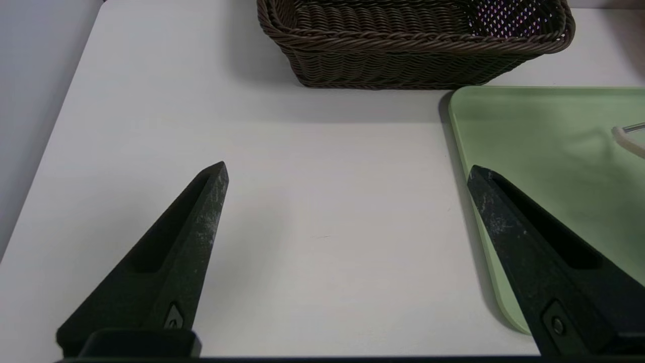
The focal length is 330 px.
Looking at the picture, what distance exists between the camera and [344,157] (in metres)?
0.339

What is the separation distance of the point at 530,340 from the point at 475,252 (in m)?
0.081

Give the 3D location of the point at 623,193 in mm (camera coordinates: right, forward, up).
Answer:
(315, 336, -10)

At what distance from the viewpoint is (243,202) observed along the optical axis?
12.27 inches

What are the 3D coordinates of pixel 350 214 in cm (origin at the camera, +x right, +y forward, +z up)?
(2.7, 31.2, -2.9)

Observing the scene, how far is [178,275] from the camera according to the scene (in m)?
0.078

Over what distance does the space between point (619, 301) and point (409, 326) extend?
0.739 feet

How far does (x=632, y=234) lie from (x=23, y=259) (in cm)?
56.3

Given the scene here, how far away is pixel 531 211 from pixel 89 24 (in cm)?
51.8

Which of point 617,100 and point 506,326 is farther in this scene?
point 617,100

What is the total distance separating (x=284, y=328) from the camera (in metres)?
0.265

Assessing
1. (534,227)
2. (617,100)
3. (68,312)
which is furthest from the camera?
(617,100)

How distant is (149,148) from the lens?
332mm

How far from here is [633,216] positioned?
0.325m

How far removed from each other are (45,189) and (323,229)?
10.52 inches

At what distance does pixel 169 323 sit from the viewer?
0.072m

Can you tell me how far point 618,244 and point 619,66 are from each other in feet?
0.870

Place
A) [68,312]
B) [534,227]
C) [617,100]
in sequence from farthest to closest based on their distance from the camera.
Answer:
[617,100] > [68,312] > [534,227]

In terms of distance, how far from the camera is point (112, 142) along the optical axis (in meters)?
0.332

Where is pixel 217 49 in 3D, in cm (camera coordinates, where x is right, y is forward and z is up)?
(-12.8, 39.7, 16.5)

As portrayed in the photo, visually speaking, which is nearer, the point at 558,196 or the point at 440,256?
the point at 440,256

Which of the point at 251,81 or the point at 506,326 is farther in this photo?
the point at 251,81

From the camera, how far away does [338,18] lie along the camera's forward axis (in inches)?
16.26
